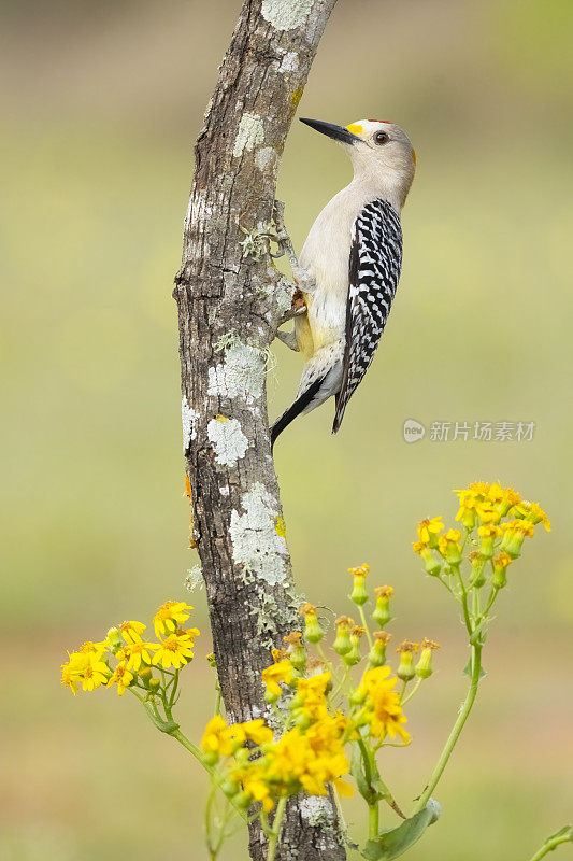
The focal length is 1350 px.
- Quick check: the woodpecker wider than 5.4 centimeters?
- Yes
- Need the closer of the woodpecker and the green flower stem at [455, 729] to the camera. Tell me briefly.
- The green flower stem sits closer.
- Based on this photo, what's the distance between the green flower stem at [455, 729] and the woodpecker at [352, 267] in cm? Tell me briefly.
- Approximately 35.2 centimeters.
